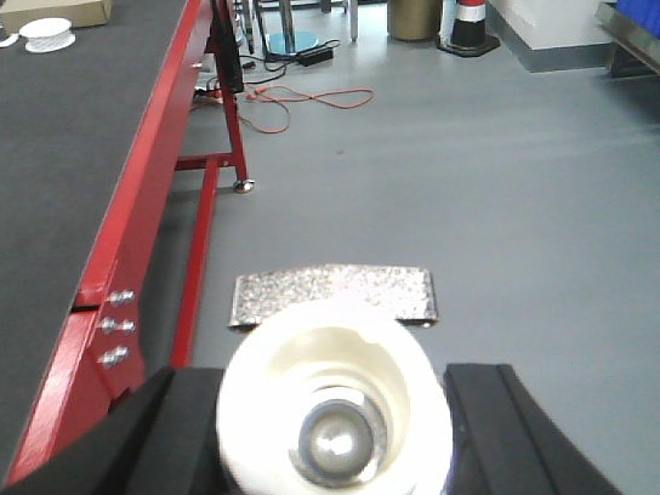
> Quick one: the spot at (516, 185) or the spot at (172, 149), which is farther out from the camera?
I'd go with the spot at (516, 185).
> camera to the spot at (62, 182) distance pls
About 0.86 m from the camera.
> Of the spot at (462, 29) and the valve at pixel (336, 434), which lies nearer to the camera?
That's the valve at pixel (336, 434).
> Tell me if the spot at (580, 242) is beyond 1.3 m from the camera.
Yes
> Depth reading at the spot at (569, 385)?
Approximately 1.43 m.
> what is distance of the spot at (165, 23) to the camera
It's roughly 1.33 m from the lens.
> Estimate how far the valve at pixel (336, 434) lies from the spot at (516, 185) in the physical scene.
I get 2.05 m.
